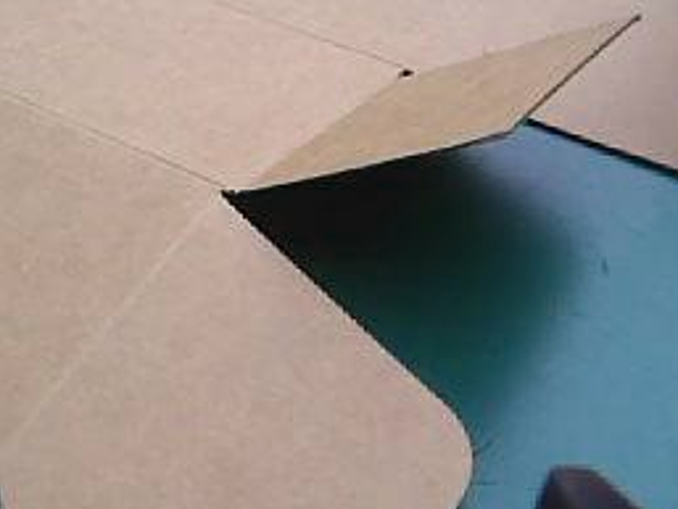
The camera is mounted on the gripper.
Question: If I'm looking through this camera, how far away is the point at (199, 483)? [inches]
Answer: Approximately 12.5 inches.

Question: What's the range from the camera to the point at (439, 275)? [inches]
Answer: Approximately 14.4 inches.

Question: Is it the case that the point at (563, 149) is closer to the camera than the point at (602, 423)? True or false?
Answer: False.

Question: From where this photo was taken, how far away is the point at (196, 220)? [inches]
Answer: Approximately 14.9 inches.

